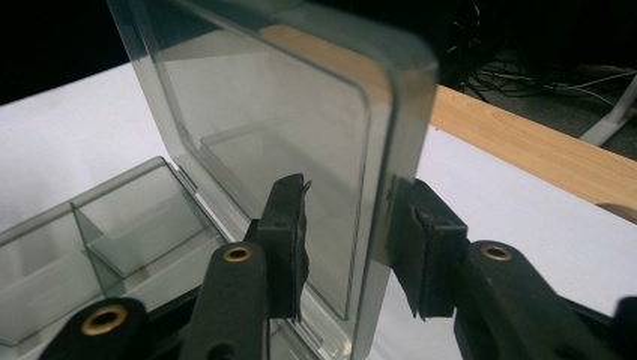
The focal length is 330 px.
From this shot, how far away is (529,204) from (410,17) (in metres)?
1.326

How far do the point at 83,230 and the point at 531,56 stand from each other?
5.451ft

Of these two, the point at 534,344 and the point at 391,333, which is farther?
the point at 391,333

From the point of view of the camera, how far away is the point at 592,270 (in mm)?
201

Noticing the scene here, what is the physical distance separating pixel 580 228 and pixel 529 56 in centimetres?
147.0

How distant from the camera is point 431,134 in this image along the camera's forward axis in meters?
0.302

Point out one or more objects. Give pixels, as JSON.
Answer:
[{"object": "lid", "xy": [262, 96]}]

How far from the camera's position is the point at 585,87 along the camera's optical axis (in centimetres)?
151.6

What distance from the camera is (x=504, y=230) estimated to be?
0.741 feet

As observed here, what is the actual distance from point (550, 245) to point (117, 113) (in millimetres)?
429

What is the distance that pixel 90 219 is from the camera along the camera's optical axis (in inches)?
8.98

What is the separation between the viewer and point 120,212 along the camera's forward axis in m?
0.242

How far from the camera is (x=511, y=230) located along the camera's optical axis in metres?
0.225

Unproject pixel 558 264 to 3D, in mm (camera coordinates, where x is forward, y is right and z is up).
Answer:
(205, 152, -54)

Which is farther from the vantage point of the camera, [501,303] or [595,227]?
[595,227]

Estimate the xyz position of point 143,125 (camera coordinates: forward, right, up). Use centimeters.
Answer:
(35.0, -18.8, 5.9)

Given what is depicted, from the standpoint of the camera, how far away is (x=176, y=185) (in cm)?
25.9

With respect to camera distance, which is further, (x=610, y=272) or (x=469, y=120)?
(x=469, y=120)
